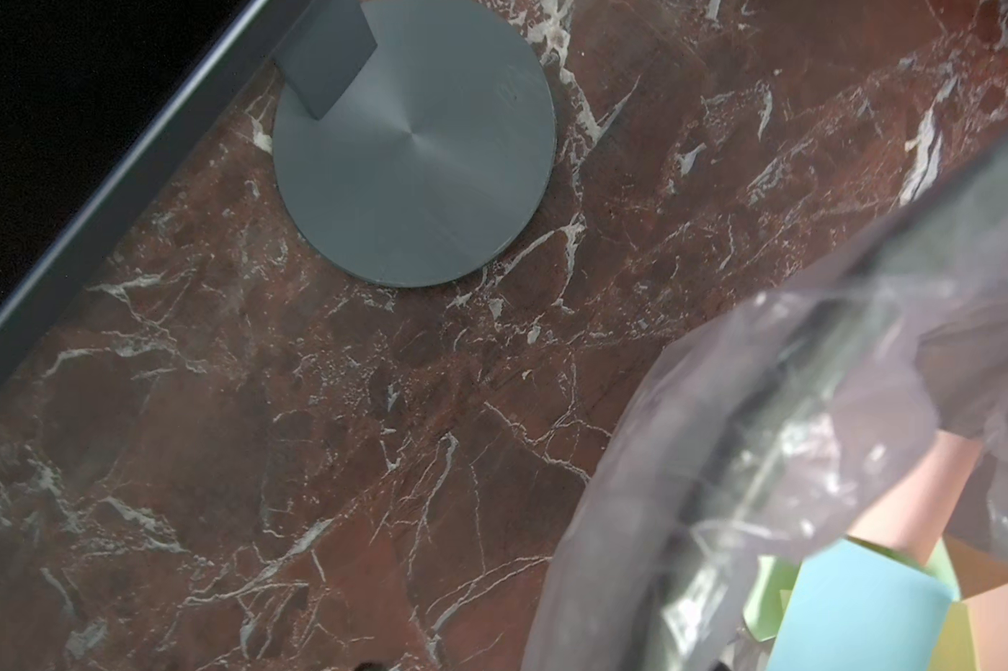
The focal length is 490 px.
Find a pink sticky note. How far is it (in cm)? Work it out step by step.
Location: (902, 524)
Edges: (887, 548), (943, 431)
Size in pixels = √((943 - 887)² + (548 - 431)²) = 130 px
True size ≈ 5.1 cm
Distance = focal length × true size / size in pixels = 490 × 5.1 / 130 = 19.2 cm
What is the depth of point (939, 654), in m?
0.190
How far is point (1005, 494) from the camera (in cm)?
18.0
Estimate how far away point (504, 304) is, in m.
0.337
